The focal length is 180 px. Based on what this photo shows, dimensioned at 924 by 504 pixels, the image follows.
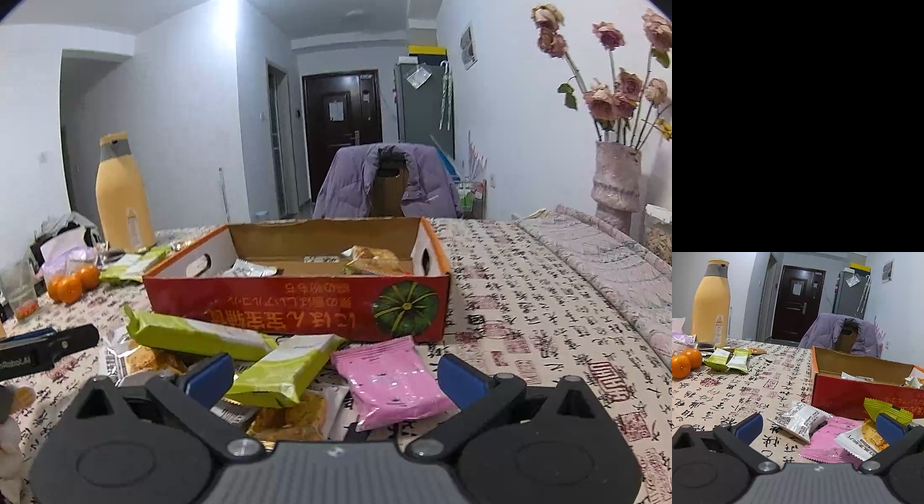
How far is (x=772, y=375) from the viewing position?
42.1 centimetres

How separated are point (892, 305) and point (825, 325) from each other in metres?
1.189

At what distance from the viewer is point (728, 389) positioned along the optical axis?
0.320 meters

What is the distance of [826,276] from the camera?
13.813 feet

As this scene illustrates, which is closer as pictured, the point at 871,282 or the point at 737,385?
the point at 737,385

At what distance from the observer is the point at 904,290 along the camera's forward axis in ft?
4.926

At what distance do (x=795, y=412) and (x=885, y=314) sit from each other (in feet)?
7.488

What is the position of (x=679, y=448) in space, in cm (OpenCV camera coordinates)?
(-6.3, 3.7, 7.2)

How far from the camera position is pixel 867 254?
9.485 feet

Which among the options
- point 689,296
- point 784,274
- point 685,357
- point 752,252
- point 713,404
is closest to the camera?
point 713,404

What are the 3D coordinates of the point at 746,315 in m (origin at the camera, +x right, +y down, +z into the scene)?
(-0.864, -0.993, 2.698)

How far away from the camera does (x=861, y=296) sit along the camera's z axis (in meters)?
2.793

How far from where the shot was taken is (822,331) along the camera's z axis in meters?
1.251

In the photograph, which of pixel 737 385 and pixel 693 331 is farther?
pixel 693 331

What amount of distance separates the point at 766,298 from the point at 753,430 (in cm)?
410.4

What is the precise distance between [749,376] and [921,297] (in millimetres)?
1640

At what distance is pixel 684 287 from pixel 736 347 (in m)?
2.931

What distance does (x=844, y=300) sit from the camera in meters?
2.870

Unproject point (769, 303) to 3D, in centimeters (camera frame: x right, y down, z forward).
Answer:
(-72.2, -177.7, 396.3)

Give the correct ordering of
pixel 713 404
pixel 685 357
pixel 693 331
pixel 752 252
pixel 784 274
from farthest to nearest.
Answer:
pixel 784 274 → pixel 752 252 → pixel 693 331 → pixel 685 357 → pixel 713 404

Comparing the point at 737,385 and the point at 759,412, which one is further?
the point at 737,385

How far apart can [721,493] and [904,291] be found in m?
2.128

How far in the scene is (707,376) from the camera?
1.168 ft
